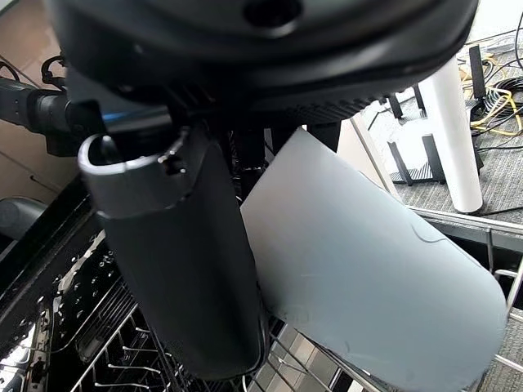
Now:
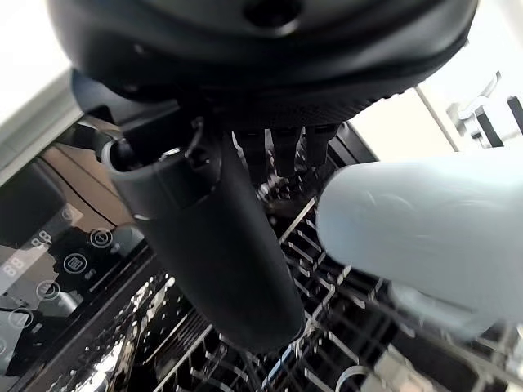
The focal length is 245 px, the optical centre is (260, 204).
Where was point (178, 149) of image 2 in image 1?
moved
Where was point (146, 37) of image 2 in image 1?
on the gripper
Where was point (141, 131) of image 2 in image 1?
on the gripper
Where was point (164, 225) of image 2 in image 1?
on the gripper
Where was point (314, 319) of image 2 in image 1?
hidden
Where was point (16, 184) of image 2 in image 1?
out of view
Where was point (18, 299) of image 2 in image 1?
out of view
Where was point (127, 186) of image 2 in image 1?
on the gripper
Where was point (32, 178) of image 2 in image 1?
out of view
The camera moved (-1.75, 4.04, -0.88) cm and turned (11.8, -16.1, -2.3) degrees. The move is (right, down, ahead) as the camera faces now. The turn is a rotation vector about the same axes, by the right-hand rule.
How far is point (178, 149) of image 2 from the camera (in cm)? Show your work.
Match in image 1: it moved, so can't triangulate
Estimated depth ≈ 5.8 cm
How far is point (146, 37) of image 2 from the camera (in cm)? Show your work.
Match in image 1: it moves with the camera, so can't triangulate
Estimated depth ≈ 4.5 cm
